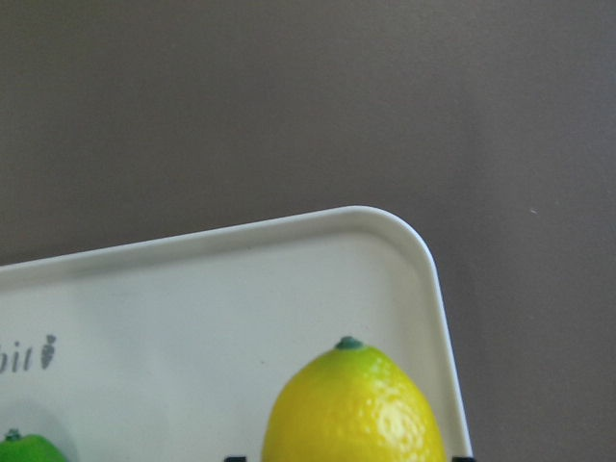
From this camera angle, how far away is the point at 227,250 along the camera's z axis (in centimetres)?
21.7

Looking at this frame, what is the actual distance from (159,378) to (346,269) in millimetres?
106

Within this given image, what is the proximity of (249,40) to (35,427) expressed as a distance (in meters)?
0.226

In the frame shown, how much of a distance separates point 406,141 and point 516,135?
0.050 m

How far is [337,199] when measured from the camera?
0.216 metres

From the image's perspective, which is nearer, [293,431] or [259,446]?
[293,431]

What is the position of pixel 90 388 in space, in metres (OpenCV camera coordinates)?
(-0.109, 0.079, 0.222)

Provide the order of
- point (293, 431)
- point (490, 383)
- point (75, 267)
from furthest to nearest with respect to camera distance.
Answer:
point (75, 267) > point (490, 383) > point (293, 431)

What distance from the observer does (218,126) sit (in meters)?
0.228

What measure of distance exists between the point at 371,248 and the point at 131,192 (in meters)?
0.126

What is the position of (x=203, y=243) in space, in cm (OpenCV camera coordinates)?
(-5.1, 0.7, 21.5)

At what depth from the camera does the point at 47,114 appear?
0.794ft

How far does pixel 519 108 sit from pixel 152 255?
0.622 ft

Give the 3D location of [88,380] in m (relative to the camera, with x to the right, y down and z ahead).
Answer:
(-0.111, 0.076, 0.223)

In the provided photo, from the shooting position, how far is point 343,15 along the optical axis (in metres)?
0.225

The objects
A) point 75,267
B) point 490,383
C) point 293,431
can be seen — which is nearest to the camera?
point 293,431

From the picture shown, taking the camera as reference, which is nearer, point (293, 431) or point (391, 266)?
point (293, 431)

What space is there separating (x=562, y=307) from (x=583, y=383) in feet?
0.111

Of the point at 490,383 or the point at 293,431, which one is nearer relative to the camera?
the point at 293,431

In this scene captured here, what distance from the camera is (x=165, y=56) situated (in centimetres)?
23.6

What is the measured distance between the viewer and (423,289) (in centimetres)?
20.3

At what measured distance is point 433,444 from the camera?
0.178 meters

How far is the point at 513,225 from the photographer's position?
20.4 cm
